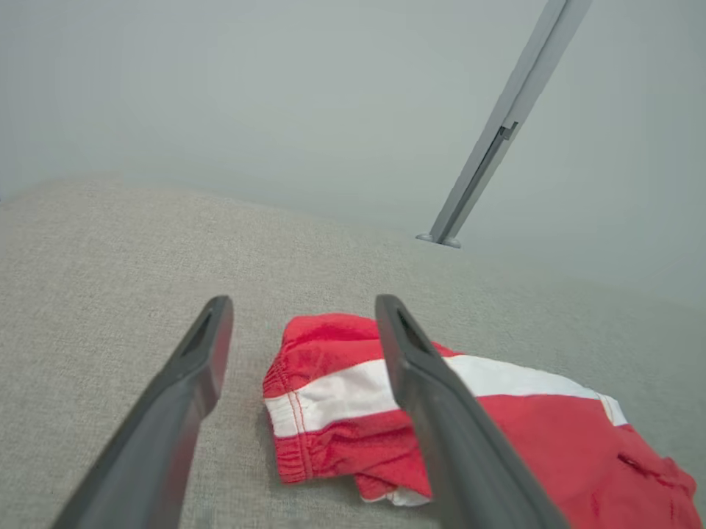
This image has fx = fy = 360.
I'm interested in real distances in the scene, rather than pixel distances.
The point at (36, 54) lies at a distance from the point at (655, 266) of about 52 in.
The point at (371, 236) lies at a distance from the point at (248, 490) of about 13 in.
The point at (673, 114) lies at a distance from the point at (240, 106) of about 31 in.
